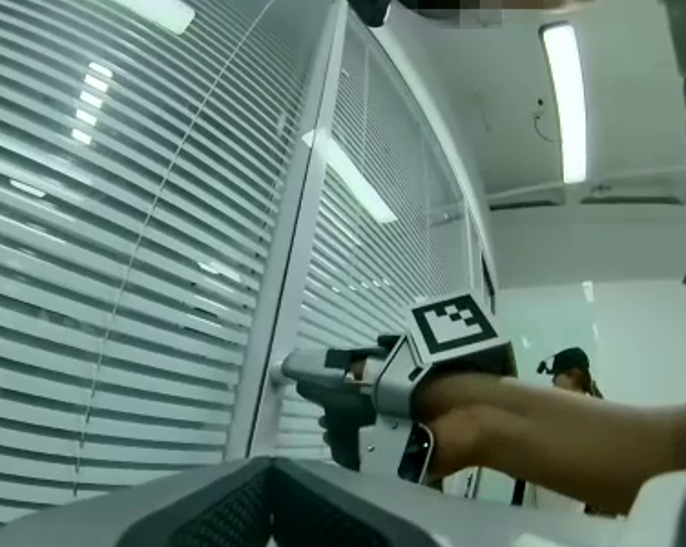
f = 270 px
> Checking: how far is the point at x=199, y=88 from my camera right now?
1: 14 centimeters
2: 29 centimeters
2
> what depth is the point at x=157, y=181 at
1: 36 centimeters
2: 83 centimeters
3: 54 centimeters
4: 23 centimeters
4
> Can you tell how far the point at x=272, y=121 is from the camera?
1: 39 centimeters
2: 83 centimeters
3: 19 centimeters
1
